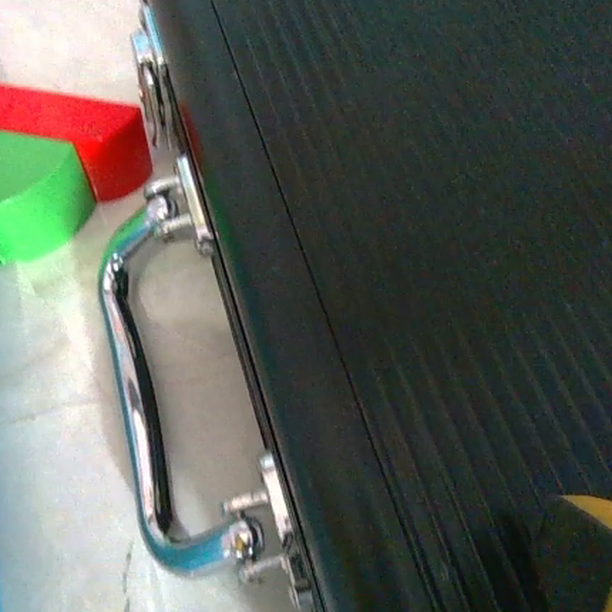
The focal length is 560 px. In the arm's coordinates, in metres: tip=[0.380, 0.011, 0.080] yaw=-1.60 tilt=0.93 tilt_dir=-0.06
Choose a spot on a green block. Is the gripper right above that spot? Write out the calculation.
Green block: pixel (19, 195)
Where the gripper would land: (255, 553)
Gap right in the image ~ -0.071 m
Gap up in the image ~ 0.098 m
Image right, in the arm's axes = (cos(yaw), sin(yaw)) = (cos(-1.60), sin(-1.60)) = (-0.029, -1.000)
Image up, in the arm's axes = (-sin(yaw), cos(yaw)) = (1.000, -0.029)
Move = gap right * image right + gap up * image up = -0.071 * (-0.029, -1.000) + 0.098 * (1.000, -0.029) = (0.100, 0.068) m
Goal = tip + move = (0.380, 0.011) + (0.100, 0.068) = (0.480, 0.079) m
Length of the move = sqrt(0.100**2 + 0.068**2) = 0.121 m
Lined up (within 0.02 m)? 0.121 >= 0.02, so no
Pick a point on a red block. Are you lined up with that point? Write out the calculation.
Red block: pixel (54, 121)
Where the gripper would land: (255, 553)
Gap right in the image ~ -0.064 m
Gap up in the image ~ 0.126 m
Image right, in the arm's axes = (cos(yaw), sin(yaw)) = (cos(-1.60), sin(-1.60)) = (-0.029, -1.000)
Image up, in the arm's axes = (-sin(yaw), cos(yaw)) = (1.000, -0.029)
Move = gap right * image right + gap up * image up = -0.064 * (-0.029, -1.000) + 0.126 * (1.000, -0.029) = (0.128, 0.060) m
Goal = tip + move = (0.380, 0.011) + (0.128, 0.060) = (0.508, 0.071) m
Length of the move = sqrt(0.128**2 + 0.060**2) = 0.141 m
Lined up (within 0.02 m)? 0.141 >= 0.02, so no
